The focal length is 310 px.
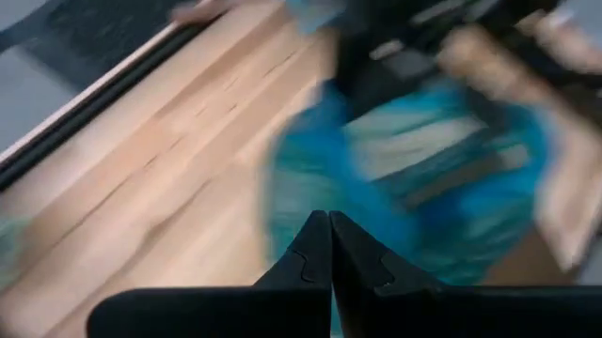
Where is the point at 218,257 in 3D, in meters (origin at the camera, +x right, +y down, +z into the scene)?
(-0.118, 0.120, 0.425)

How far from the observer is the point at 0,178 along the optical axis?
1.278 feet

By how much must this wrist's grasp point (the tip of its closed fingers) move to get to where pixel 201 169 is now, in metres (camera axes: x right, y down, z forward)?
(-0.160, -0.023, 0.339)

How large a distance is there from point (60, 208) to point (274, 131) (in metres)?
0.31

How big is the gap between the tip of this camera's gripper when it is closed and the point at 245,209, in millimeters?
352

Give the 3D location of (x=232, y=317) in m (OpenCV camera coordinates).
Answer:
(-0.008, 0.017, 0.035)

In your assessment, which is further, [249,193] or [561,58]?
[561,58]

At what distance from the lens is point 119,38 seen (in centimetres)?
67.6

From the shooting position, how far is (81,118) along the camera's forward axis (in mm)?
425

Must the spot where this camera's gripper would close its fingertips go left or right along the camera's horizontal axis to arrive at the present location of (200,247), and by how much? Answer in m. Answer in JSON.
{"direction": "left", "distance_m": 0.153}

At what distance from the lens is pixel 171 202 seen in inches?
16.97

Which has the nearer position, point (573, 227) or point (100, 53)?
point (573, 227)

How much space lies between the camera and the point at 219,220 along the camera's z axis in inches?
17.18

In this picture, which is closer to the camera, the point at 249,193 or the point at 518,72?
the point at 249,193

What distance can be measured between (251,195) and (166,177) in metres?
0.12

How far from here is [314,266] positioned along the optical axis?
6.5 cm

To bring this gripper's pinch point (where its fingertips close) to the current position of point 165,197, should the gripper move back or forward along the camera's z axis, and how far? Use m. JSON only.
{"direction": "forward", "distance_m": 0.321}

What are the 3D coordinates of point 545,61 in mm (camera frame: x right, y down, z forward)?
(464, -213, 579)

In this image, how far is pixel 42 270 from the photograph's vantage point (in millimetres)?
384

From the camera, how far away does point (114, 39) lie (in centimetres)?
67.3

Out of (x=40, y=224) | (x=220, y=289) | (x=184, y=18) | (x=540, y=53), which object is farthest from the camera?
(x=540, y=53)

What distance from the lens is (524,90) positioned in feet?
1.92

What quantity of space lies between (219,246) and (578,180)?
65.2 cm

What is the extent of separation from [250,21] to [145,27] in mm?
328

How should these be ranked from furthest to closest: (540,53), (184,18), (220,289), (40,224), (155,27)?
(155,27) > (540,53) > (184,18) > (40,224) > (220,289)

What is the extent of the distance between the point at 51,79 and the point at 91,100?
1.080ft

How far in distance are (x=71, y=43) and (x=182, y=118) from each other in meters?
0.42
